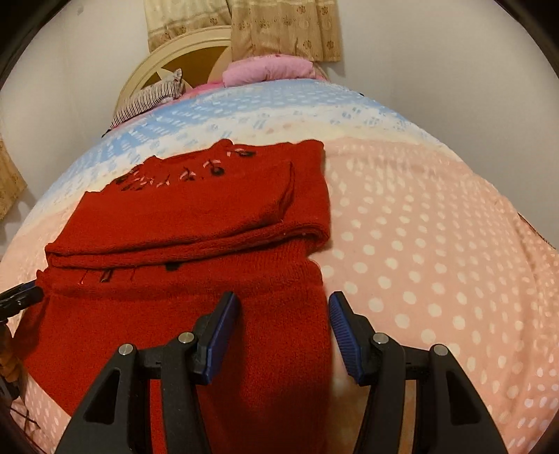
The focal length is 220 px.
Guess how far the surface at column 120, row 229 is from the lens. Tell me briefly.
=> The surface at column 120, row 229 sits about 0.180 meters away.
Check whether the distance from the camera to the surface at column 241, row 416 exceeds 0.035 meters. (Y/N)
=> Y
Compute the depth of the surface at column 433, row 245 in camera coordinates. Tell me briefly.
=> I'd estimate 0.145 meters.
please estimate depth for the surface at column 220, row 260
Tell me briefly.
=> It's roughly 0.151 meters from the lens.
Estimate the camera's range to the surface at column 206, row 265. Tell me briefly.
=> Estimated at 0.150 meters.
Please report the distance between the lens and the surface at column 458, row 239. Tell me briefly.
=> Estimated at 0.146 meters.
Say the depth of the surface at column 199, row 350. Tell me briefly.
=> 0.068 meters, roughly.
